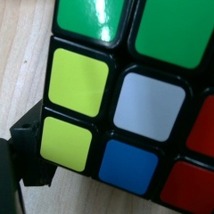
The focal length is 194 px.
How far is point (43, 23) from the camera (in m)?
0.126
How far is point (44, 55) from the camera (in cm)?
11.9
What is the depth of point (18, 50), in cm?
12.1
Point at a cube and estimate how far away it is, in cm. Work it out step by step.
Location: (147, 107)
Opposite edges: (118, 98), (176, 116)
Apparent size = √((176 − 118)² + (116 − 98)²) = 61 px
Real size ≈ 1.4 cm
Distance = focal length × real size ÷ apparent size = 194 × 1.4 ÷ 61 = 4.5 cm
